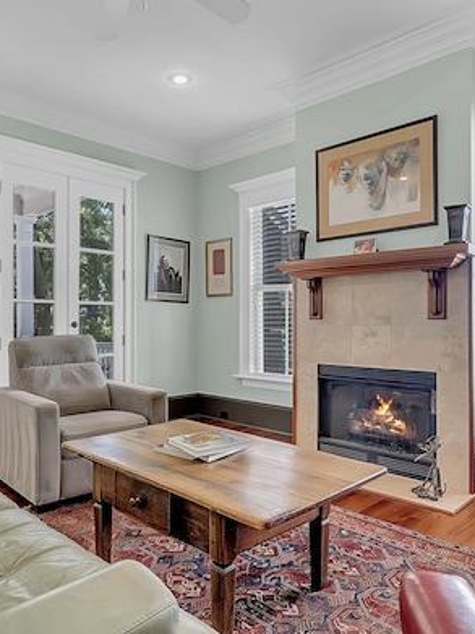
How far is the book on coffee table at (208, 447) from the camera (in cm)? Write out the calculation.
Endpoints: (161, 444), (244, 448)
Physical size ≈ 34.3 cm
Apparent size = √((244 − 161)² + (448 − 444)²) = 83 px
Focal length ≈ 490 px
Distance from the camera = focal length × physical size / apparent size = 490 × 34.3 / 83 = 202.5 cm
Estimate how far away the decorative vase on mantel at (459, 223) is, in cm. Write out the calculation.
Endpoints: (457, 203), (457, 242)
Physical size ≈ 22.5 cm
Apparent size = 242 − 203 = 39 px
Distance from the camera = focal length × physical size / apparent size = 490 × 22.5 / 39 = 282.7 cm
